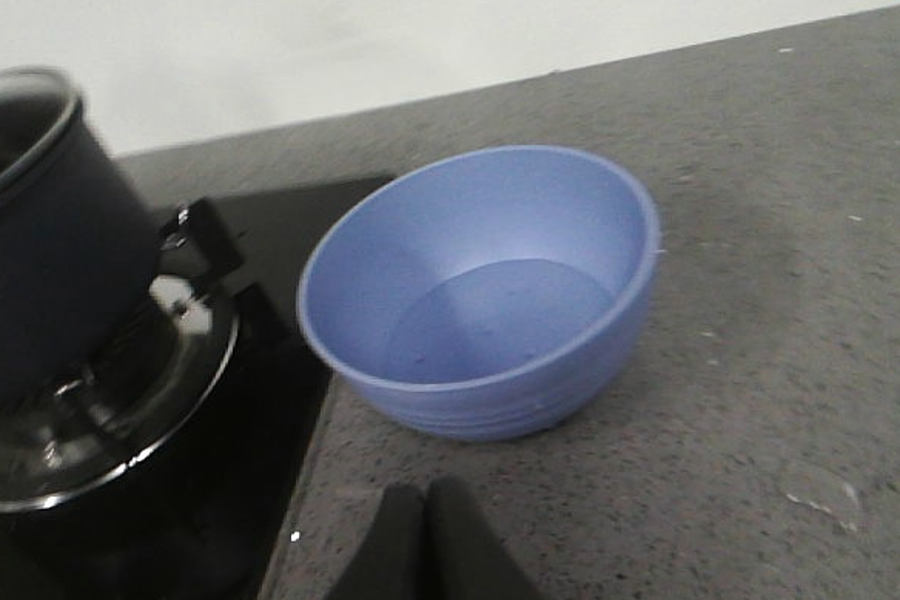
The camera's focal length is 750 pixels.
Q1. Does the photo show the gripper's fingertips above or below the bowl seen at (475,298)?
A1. Below.

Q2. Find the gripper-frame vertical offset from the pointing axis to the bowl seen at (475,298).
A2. Down by 0.05 meters.

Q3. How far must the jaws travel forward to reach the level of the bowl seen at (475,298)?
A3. 0.26 meters.

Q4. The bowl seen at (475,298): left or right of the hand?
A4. Right.

